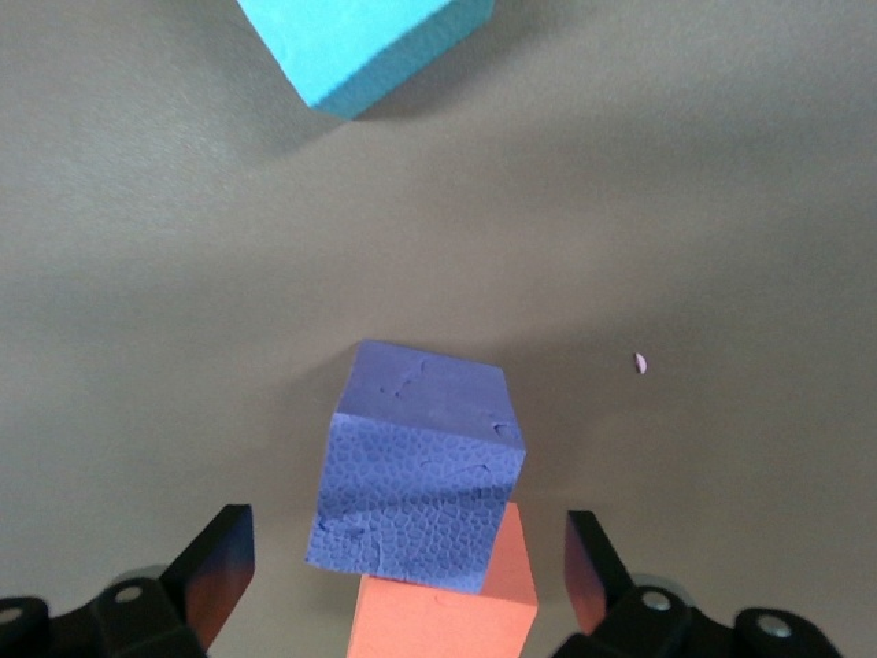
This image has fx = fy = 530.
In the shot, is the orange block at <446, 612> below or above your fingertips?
below
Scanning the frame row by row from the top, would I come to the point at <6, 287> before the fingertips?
yes
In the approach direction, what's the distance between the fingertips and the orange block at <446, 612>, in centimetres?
1.8
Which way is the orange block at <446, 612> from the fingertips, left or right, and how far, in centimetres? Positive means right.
+1.1
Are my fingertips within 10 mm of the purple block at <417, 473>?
no
